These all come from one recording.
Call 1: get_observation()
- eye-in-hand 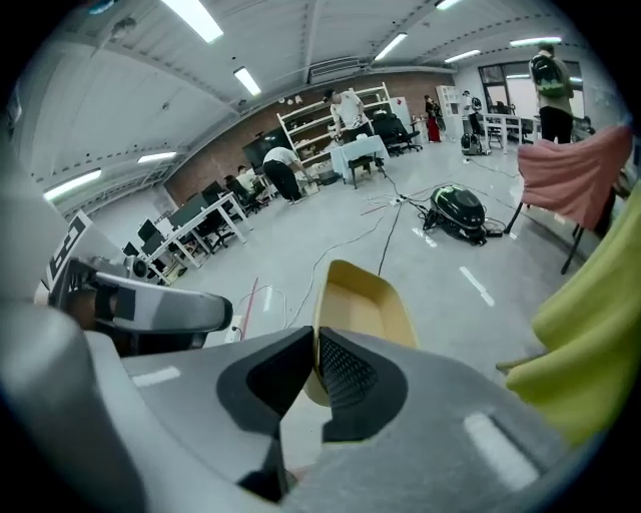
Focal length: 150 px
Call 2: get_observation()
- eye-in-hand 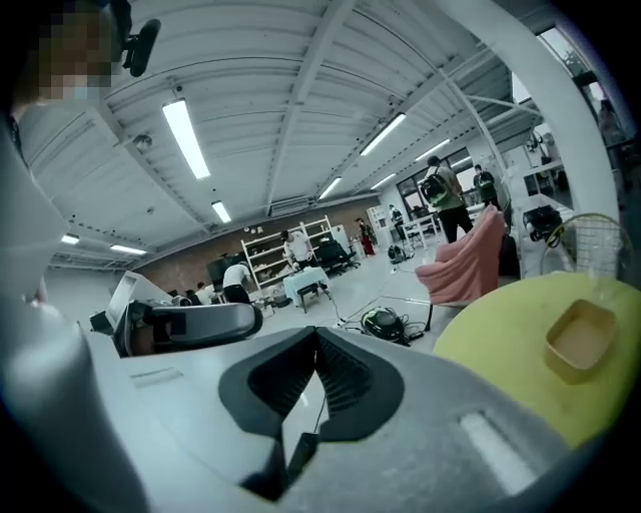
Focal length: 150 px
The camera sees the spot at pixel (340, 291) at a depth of 3.03 meters.
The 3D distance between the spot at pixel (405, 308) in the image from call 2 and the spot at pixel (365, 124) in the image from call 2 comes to 3.16 meters.
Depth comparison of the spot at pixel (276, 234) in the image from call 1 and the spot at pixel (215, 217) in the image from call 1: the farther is the spot at pixel (215, 217) in the image from call 1.
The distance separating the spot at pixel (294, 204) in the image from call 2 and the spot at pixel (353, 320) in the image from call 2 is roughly 4.07 meters.
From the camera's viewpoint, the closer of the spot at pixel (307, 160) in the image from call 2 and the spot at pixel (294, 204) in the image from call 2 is the spot at pixel (307, 160) in the image from call 2.
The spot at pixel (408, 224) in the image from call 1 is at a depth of 1.11 meters.
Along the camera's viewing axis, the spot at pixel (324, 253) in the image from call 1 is 1.29 meters out.
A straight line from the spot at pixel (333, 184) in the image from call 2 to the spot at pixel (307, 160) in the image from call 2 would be 1.09 meters long.
